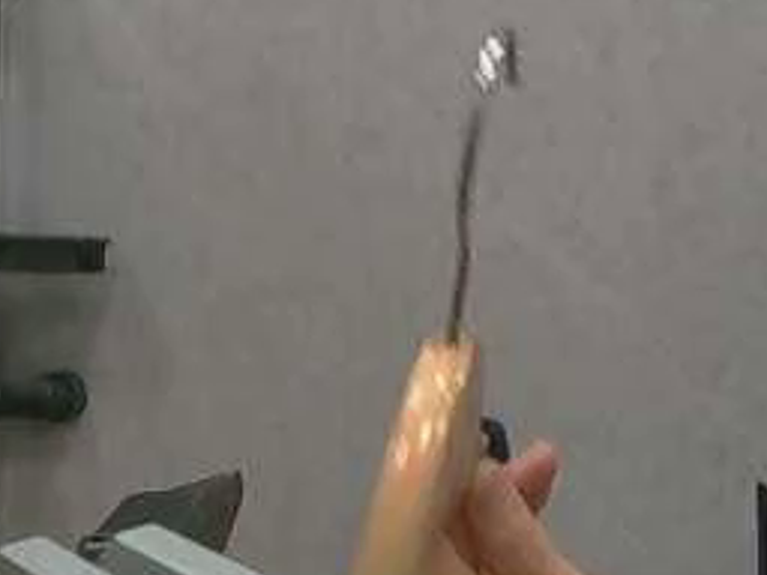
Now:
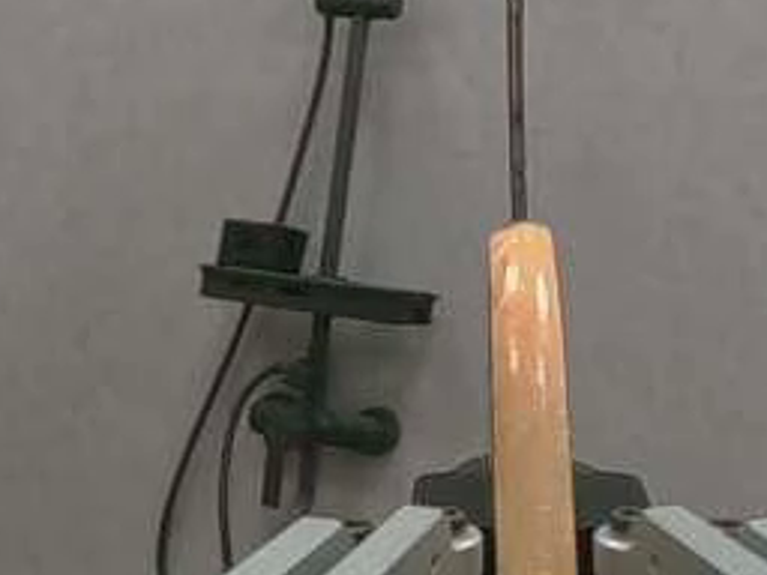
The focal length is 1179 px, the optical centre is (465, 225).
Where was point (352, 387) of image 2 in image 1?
[24, 351]
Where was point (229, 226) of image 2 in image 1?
out of view
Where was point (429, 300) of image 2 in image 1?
[100, 246]
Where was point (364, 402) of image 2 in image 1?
[40, 366]
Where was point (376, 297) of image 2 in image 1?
[36, 248]
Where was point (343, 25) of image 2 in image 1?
out of view
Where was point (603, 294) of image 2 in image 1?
[288, 219]
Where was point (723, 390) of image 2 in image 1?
[421, 305]
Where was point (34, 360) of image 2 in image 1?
out of view
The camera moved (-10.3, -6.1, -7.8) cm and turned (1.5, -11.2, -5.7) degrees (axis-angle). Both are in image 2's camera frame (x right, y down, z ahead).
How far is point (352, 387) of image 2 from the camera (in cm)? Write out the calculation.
Same point in image 1: (24, 351)
Lens distortion: small
Corrected for the turn = (24, 351) rotated by (-1.5, 11.2, 5.7) degrees = (260, 344)
Shift in x = 260 - 352 = -92 px
Pixels from centre = 260 - 465 = -205 px
Depth = (focal length · move right - pixels from centre · move ahead) / shift = (1179 · (-10.3) - (-205) · (-7.8)) / (-92) = (-12143.7 - 1599) / (-92) = -13742.7 / (-92) = 149.4 cm
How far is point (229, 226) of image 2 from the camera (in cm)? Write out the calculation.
Same point in image 1: out of view, so can't triangulate
Depth ≈ 145.1 cm
